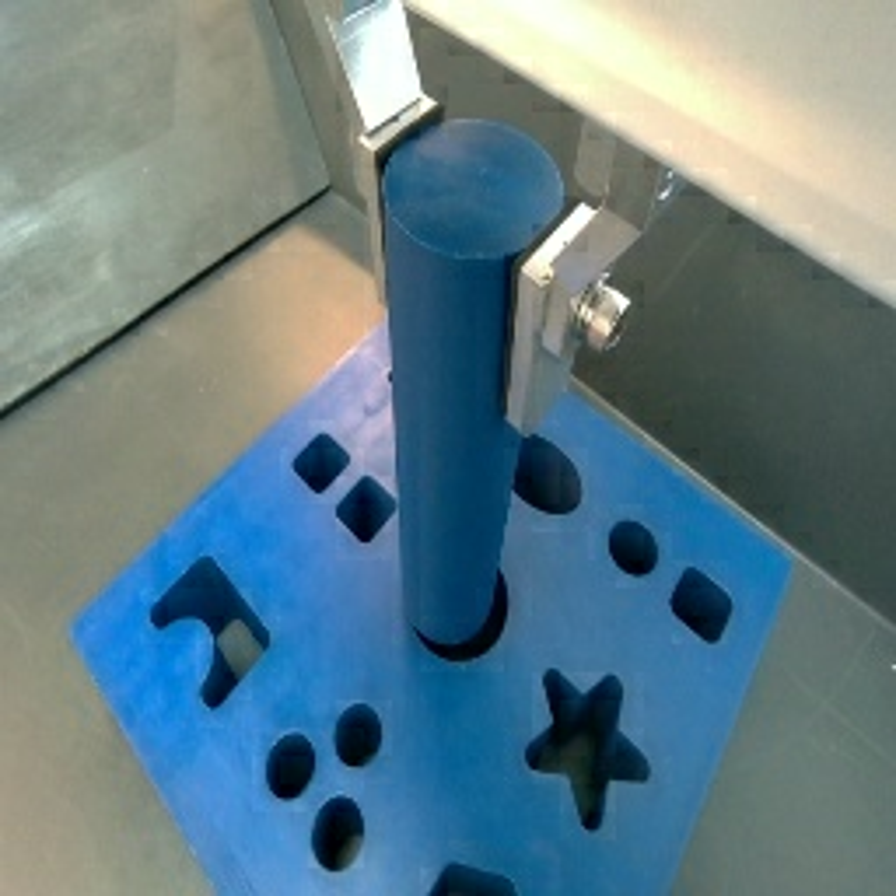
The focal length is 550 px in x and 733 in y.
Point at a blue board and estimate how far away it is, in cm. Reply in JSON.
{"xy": [467, 761], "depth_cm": 20.6}
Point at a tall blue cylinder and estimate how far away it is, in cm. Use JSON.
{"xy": [463, 201], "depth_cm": 11.0}
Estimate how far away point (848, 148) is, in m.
0.065
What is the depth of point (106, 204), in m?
0.390
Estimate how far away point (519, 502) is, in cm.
26.2
